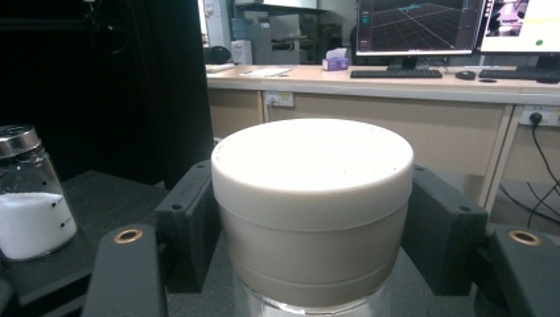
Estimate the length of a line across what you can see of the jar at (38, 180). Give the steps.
Actual size ≈ 9.9 cm
Edge pixels: (38, 139), (38, 256)
Size in the image = 256 − 139 = 117 px
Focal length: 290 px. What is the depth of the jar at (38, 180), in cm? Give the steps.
Distance from the camera = focal length × actual size ÷ size in the image = 290 × 9.9 ÷ 117 = 24.5 cm
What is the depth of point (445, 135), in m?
1.262
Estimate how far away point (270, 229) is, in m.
0.066
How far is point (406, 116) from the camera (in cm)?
131.9
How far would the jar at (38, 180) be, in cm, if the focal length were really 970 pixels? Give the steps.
Distance from the camera = focal length × actual size ÷ size in the image = 970 × 9.9 ÷ 117 = 82.1 cm
